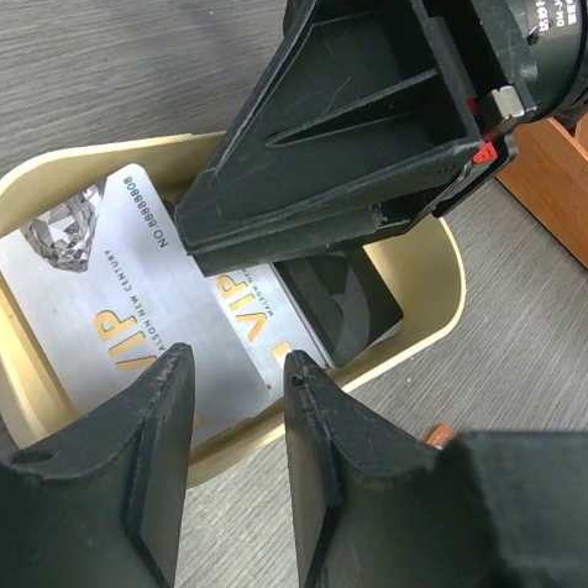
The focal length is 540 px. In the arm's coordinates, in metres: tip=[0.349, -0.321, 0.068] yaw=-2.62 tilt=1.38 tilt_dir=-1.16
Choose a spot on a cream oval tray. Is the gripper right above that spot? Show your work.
Cream oval tray: at (418, 263)
Going straight down, the gripper lands at: (213, 374)
Offset right in the image: about 0.095 m
Offset up in the image: about 0.065 m
Image right, in the arm's axes = (cos(yaw), sin(yaw)) = (cos(-2.62), sin(-2.62)) = (-0.867, -0.498)
Image up, in the arm's axes = (-sin(yaw), cos(yaw)) = (0.498, -0.867)
Move = offset right * image right + offset up * image up = 0.095 * (-0.867, -0.498) + 0.065 * (0.498, -0.867) = (-0.050, -0.104) m
Goal = tip + move = (0.349, -0.321) + (-0.050, -0.104) = (0.299, -0.425) m
Distance to move = sqrt((-0.050)^2 + (-0.104)^2) = 0.115 m
Lined up (within 0.02 m)? 0.115 >= 0.02, so no
